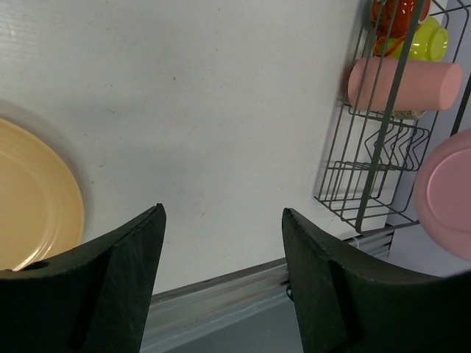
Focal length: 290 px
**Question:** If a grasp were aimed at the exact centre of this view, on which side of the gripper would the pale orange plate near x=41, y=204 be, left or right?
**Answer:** left

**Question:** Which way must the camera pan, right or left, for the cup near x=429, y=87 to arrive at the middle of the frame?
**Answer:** right

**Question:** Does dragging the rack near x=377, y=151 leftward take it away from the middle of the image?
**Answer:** no

